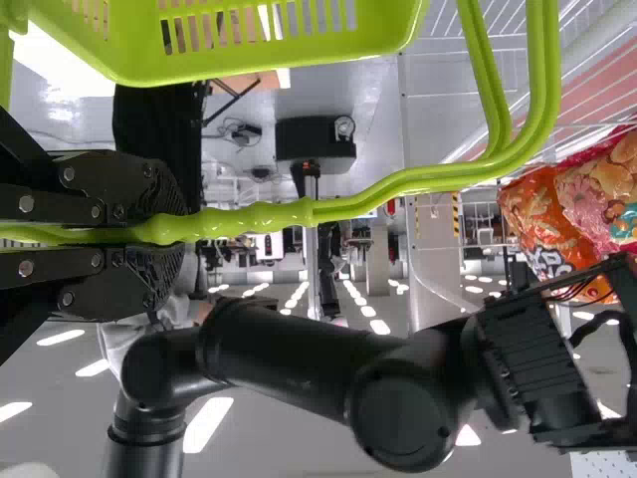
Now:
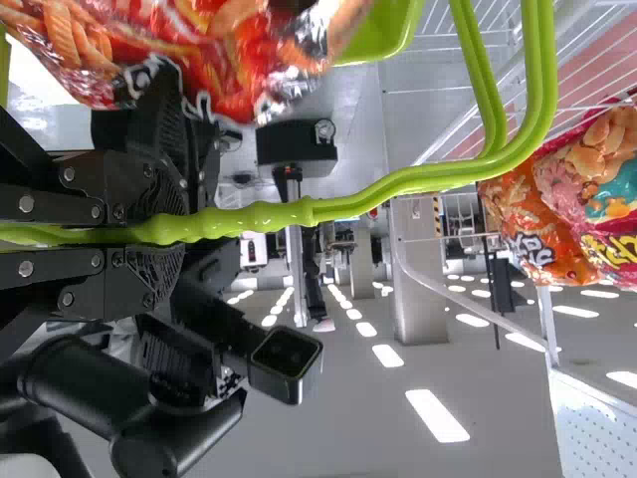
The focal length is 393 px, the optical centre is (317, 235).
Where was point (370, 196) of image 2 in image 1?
moved
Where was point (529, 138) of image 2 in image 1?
moved
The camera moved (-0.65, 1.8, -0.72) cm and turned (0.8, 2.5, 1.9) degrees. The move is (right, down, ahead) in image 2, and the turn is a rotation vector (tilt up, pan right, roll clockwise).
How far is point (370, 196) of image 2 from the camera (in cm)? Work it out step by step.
In image 1: it moved, so can't triangulate
Estimated depth ≈ 16.3 cm
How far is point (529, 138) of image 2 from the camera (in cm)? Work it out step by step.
In image 1: it moved, so can't triangulate
Estimated depth ≈ 15.4 cm
